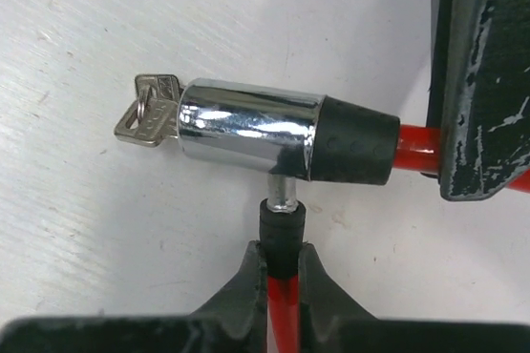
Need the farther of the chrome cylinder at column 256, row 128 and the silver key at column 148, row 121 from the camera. silver key
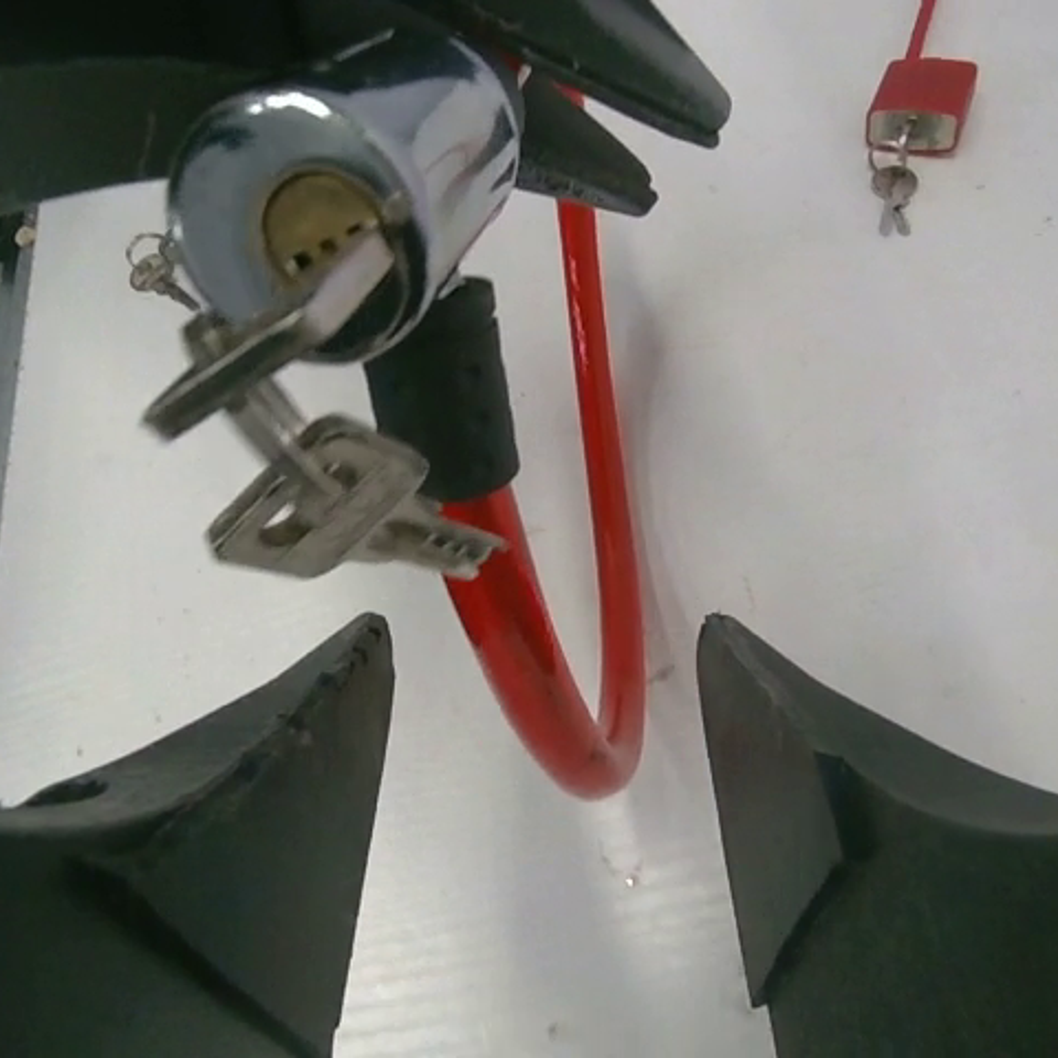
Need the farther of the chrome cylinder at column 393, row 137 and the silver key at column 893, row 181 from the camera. silver key
